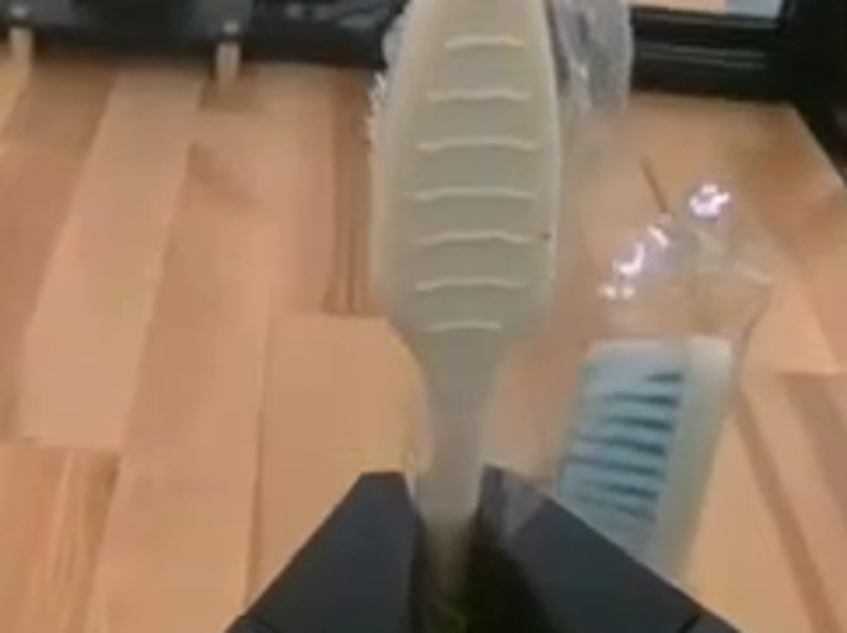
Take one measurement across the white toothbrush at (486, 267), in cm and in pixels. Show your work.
Actual size ≈ 1.3 cm
Opposite edges: (372, 267), (554, 267)
Apparent size = 554 − 372 = 182 px
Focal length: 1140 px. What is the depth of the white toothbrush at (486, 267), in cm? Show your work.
Depth = focal length × actual size ÷ apparent size = 1140 × 1.3 ÷ 182 = 8.1 cm
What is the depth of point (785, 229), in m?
0.516
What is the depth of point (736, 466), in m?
0.387
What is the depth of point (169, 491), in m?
0.357
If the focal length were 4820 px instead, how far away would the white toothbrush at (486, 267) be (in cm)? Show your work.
Depth = focal length × actual size ÷ apparent size = 4820 × 1.3 ÷ 182 = 34.4 cm
